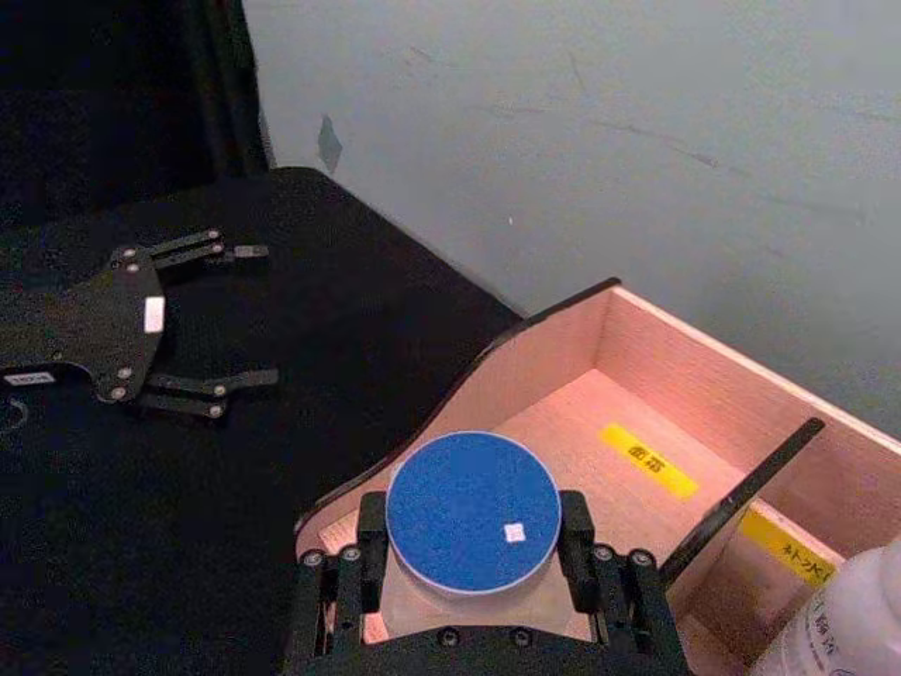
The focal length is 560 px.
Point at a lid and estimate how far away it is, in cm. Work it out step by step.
Location: (473, 511)
Endpoints: (386, 513), (561, 513)
Size in the image = 561 − 386 = 175 px
True size ≈ 4.5 cm
Depth = focal length × true size / size in the image = 560 × 4.5 / 175 = 14.4 cm
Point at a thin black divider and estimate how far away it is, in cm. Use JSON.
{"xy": [739, 493], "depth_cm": 18.8}
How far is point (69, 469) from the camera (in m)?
0.363
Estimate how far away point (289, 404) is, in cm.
40.8
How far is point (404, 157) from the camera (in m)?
0.564
